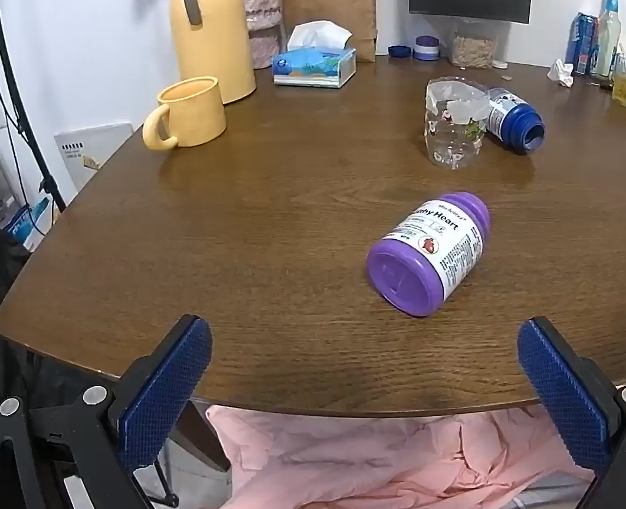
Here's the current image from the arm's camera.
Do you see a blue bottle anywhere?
yes
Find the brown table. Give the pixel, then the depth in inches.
(260, 215), 14.4 inches
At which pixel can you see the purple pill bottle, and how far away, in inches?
(429, 252), 8.9 inches
